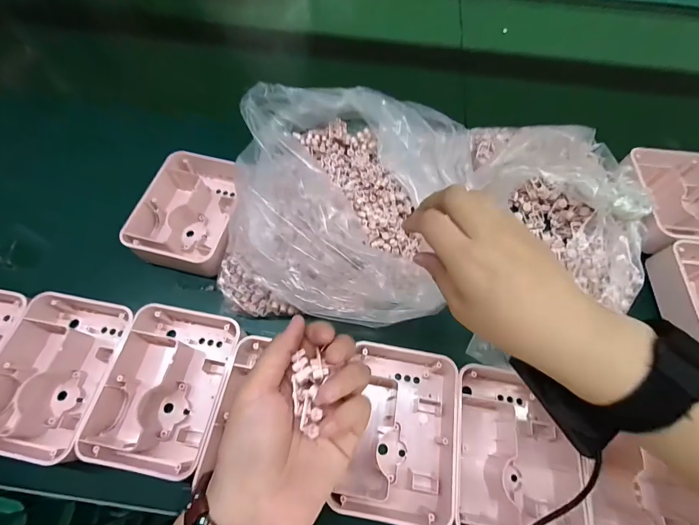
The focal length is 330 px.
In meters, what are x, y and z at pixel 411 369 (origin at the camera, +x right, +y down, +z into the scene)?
(0.060, 0.104, 0.326)

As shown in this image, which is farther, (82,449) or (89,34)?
(89,34)

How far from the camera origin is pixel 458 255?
0.197m

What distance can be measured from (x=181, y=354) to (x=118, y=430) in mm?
79

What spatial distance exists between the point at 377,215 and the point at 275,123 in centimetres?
15.7

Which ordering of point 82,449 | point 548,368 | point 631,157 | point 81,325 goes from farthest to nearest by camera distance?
point 631,157 → point 81,325 → point 82,449 → point 548,368

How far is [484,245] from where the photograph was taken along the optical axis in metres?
0.196

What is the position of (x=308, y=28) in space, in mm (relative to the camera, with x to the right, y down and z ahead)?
(-93, -535, 764)

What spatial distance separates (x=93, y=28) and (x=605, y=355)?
109.2cm

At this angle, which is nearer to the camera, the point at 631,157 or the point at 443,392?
the point at 443,392

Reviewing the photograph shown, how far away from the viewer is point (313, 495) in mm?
180

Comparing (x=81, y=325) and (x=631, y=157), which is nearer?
(x=81, y=325)

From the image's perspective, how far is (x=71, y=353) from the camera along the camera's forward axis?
1.024 ft

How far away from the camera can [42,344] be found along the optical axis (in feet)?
1.035

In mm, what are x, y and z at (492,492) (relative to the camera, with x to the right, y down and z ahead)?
(123, 197, 287)

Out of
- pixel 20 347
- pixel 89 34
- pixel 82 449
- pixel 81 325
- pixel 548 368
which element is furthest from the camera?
pixel 89 34

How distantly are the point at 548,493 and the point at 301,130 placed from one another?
442mm

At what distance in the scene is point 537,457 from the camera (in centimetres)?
30.1

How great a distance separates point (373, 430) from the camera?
0.992ft

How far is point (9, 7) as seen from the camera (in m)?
0.751

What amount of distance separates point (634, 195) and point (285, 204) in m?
0.359

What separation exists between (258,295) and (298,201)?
0.339 feet

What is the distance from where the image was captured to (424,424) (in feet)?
1.004
